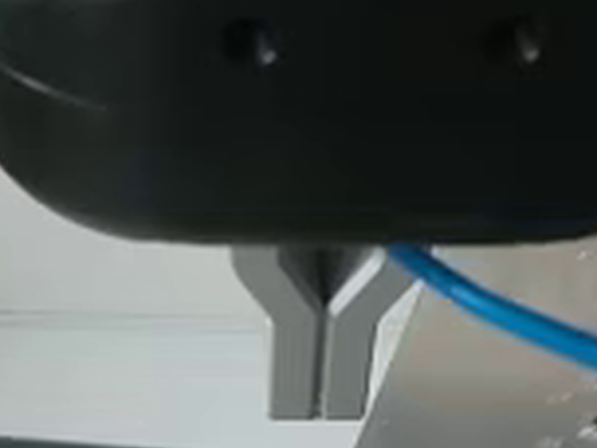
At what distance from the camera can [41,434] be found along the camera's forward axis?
1.524m

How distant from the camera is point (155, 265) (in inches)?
65.96

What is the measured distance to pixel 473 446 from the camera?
0.306 metres

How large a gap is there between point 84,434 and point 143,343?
214 mm

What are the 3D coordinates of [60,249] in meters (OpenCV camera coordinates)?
(-0.343, 0.036, 1.710)

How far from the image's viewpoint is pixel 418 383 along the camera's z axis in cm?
33.5

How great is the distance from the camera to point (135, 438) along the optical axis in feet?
4.890

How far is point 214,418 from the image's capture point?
1504 mm

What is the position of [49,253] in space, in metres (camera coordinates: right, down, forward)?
(-0.362, 0.042, 1.719)

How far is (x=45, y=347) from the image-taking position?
172.5 centimetres

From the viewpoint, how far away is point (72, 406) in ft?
5.155

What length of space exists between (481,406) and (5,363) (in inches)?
57.50

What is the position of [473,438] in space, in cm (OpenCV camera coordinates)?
(4.6, 5.6, 31.0)

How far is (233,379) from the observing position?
1578mm
